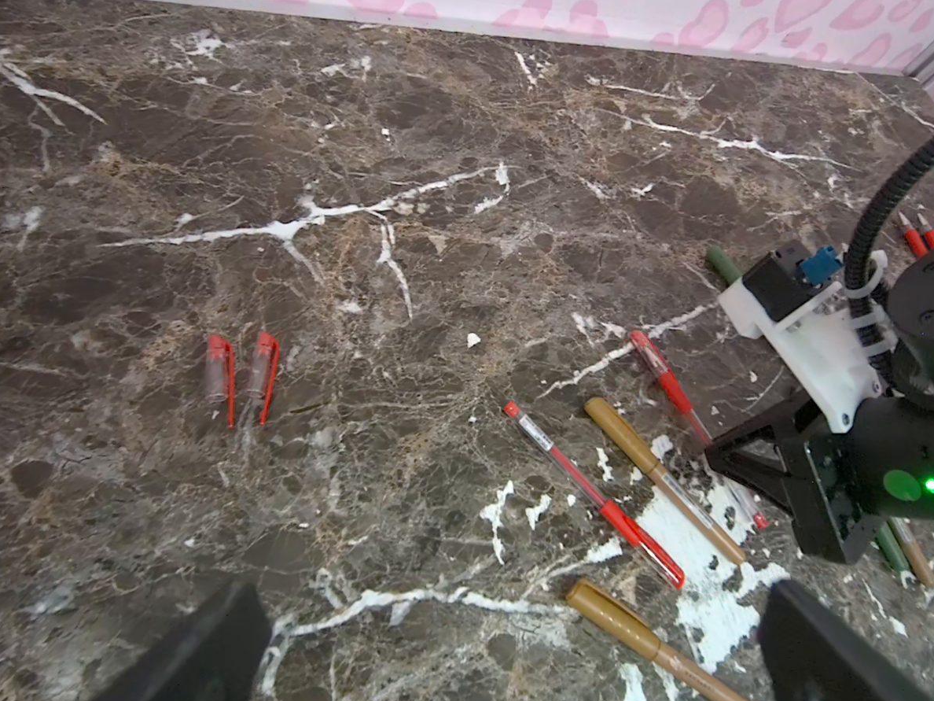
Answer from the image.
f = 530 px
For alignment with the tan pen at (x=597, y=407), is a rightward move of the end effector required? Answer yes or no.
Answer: Yes
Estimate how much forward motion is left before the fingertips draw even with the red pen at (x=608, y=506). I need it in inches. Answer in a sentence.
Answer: In the pointing direction, the distance still to close between the jaws and the red pen at (x=608, y=506) is 7.1 in.
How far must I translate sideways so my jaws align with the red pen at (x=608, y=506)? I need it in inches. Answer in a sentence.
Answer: The lateral offset of the red pen at (x=608, y=506) from the gripper fingertips is 2.6 in to the right.
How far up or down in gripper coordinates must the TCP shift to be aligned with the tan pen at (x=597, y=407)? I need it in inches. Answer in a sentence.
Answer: In the gripper's own frame, the vertical correction needed to align with the tan pen at (x=597, y=407) is 5.1 in down.
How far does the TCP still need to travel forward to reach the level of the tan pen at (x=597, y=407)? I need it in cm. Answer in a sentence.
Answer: The axial distance from the jaws to the tan pen at (x=597, y=407) is 22.7 cm.
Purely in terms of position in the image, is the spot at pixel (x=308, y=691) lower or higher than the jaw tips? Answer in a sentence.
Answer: The spot at pixel (x=308, y=691) is lower in the image.
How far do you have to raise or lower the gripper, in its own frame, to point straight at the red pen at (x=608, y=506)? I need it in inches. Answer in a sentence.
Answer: For the arm to point straight at the red pen at (x=608, y=506), its up/down shift in the end effector's frame is 6.5 in down.
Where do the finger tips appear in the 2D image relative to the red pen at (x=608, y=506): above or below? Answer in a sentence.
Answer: In the 2D image, the finger tips are below the red pen at (x=608, y=506).
